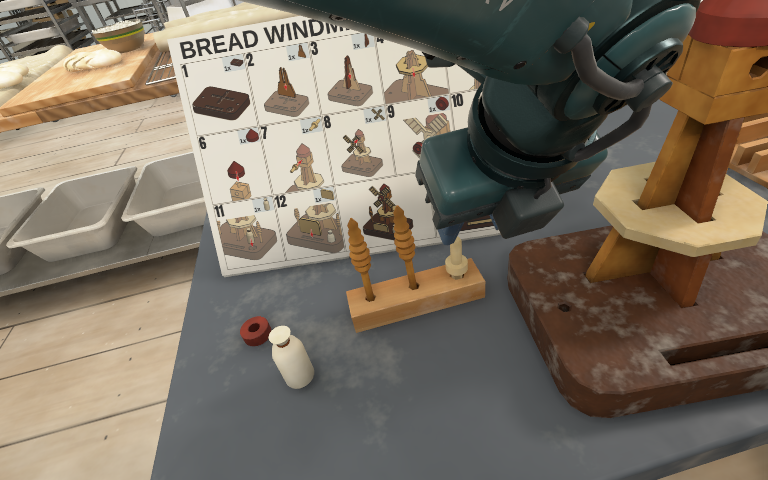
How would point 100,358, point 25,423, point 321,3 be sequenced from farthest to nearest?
point 100,358, point 25,423, point 321,3

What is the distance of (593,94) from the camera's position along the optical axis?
6.24 inches

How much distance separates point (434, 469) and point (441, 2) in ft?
1.116

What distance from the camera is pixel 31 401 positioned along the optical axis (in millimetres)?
1495

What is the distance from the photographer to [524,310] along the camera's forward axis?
0.420m

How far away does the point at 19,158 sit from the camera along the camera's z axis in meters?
3.419

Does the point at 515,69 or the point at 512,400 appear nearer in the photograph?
the point at 515,69

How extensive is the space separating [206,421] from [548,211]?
0.362m

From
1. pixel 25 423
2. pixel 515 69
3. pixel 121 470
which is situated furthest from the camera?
pixel 25 423

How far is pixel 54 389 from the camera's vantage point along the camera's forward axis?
59.93 inches

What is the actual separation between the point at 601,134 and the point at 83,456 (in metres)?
1.707

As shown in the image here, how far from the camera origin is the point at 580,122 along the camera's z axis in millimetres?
193

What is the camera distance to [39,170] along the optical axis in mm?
3158

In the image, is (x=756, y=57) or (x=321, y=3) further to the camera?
(x=756, y=57)

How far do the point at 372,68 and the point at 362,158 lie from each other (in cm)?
10.9

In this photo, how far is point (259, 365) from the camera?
432mm

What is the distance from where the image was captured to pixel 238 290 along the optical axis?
1.725 feet

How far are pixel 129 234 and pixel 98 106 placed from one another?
0.739 metres

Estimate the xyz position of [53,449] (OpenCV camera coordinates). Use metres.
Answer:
(-1.087, 0.689, 1.336)

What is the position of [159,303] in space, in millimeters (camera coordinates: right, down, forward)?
(-995, 282, 1801)

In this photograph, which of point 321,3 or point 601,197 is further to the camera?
point 601,197

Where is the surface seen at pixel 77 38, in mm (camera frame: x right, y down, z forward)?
(-2932, -1927, 3886)

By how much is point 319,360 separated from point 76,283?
213.6cm
